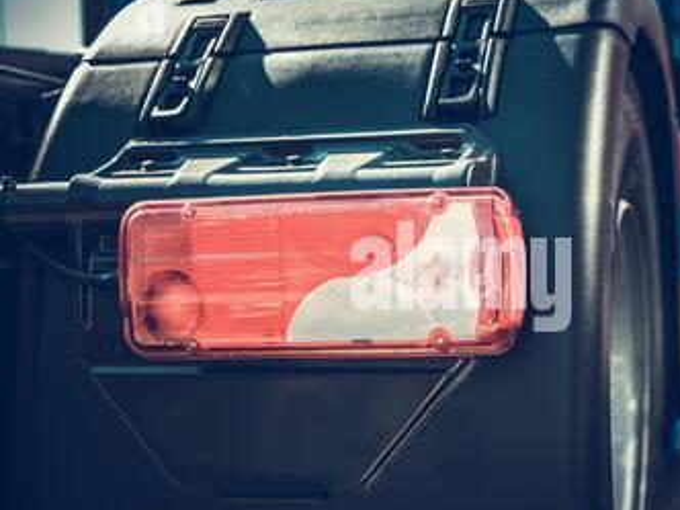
<question>Along the viewing direction, how far away is the truck tire at pixel (x=635, y=355)?</question>
<answer>2.19 m from the camera.</answer>
<question>How far off is the tail light lens from whoever took this picture?</question>
<answer>The tail light lens sits about 1.54 m away.</answer>
<question>From this vantage point, how far off is the black latch clip at pixel (x=472, y=56)?</question>
<answer>The camera is 1.65 m from the black latch clip at pixel (x=472, y=56).</answer>
